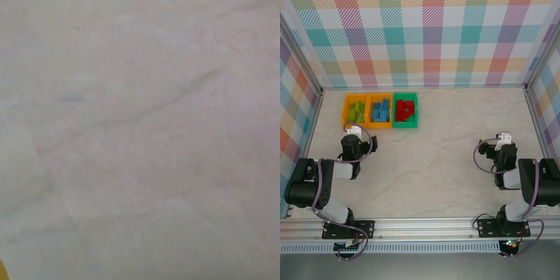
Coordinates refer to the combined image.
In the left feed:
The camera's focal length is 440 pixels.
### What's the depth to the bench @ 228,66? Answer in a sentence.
I'd say 23 cm.

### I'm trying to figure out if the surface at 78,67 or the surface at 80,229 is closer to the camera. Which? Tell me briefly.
The surface at 80,229, it seems.

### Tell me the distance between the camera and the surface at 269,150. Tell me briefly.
Estimated at 19 cm.

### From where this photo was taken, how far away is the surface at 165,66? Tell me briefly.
Somewhere near 24 cm.

